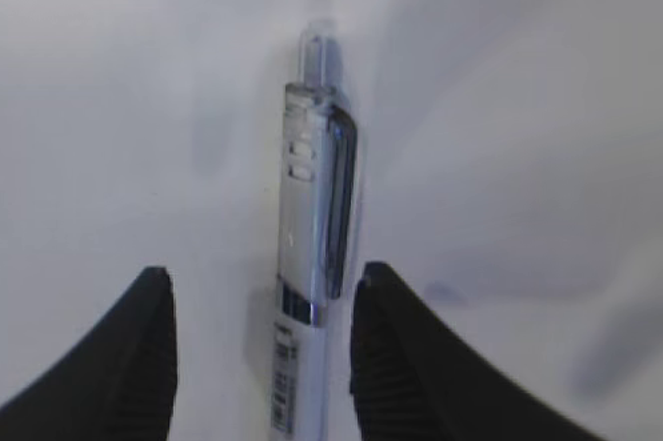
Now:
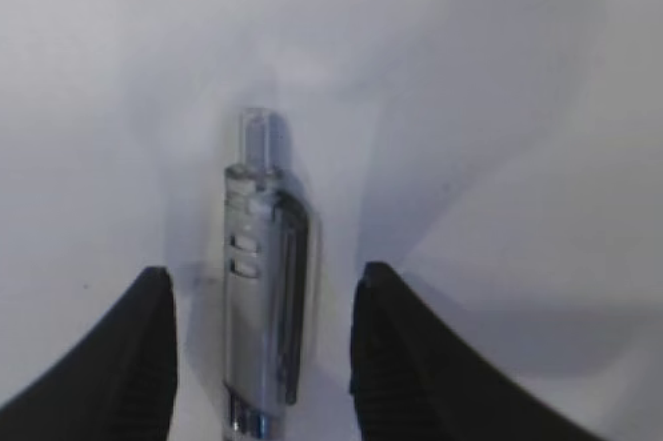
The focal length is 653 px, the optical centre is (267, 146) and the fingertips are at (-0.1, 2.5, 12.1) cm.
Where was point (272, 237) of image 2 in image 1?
[326, 146]
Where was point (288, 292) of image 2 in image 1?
[337, 196]
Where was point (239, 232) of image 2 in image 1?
[297, 140]
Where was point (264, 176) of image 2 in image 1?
[321, 91]
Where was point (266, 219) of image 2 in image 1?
[321, 128]
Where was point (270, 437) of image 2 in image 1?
[317, 324]
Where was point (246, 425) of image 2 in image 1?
[297, 312]
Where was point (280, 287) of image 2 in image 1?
[329, 194]
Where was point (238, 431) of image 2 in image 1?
[290, 317]
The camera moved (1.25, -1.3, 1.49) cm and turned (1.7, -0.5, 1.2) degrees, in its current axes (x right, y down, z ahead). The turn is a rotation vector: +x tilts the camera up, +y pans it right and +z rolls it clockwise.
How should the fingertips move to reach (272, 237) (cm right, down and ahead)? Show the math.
Match in image 1: (326, 146)
Lens distortion: small
With the camera's turn undone = (326, 146) rotated by (-1.7, 0.5, -1.2) degrees = (332, 164)
Parallax in y = 164 − 237 = -73 px
Pixels from centre = 164 − 146 = 18 px
Depth = (focal length × move down − pixels from centre × move ahead) / parallax = (653 × (-1.3) − 18 × 1.49) / (-73) = (-848.9 − 26.82) / (-73) = -875.72 / (-73) = 12.0 cm
Right of the camera = (x − centre x) × depth / focal length = (272 − 267) × 12.0 / 653 = 0.1 cm
Down from the camera = (y − centre y) × depth / focal length = (237 − 146) × 12.0 / 653 = 1.7 cm
Offset = (right, down, depth) − fingertips = (0.1, 1.7, 12.0) − (-0.1, 2.5, 12.1) = (0.2, -0.8, -0.1) cm
Is that point where the fingertips would close? yes
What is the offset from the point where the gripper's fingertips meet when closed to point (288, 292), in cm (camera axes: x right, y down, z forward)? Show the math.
Match in image 1: (337, 196)
Lens distortion: small
With the camera's turn undone = (337, 196) rotated by (-1.7, 0.5, -1.2) degrees = (344, 214)
Parallax in y = 214 − 292 = -78 px
Pixels from centre = 214 − 146 = 68 px
Depth = (focal length × move down − pixels from centre × move ahead) / parallax = (653 × (-1.3) − 68 × 1.49) / (-78) = (-848.9 − 101.32) / (-78) = -950.22 / (-78) = 12.2 cm
Right of the camera = (x − centre x) × depth / focal length = (288 − 267) × 12.2 / 653 = 0.4 cm
Down from the camera = (y − centre y) × depth / focal length = (292 − 146) × 12.2 / 653 = 2.7 cm
Offset = (right, down, depth) − fingertips = (0.4, 2.7, 12.2) − (-0.1, 2.5, 12.1) = (0.5, 0.2, 0.1) cm
Is that point where the fingertips would close? yes
